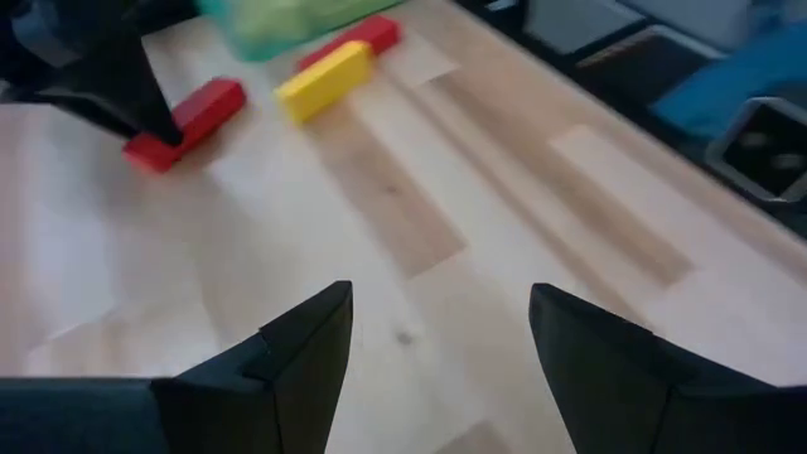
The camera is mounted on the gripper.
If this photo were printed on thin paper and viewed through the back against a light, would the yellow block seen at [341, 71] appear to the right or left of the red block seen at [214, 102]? left
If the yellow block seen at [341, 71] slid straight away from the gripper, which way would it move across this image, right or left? left
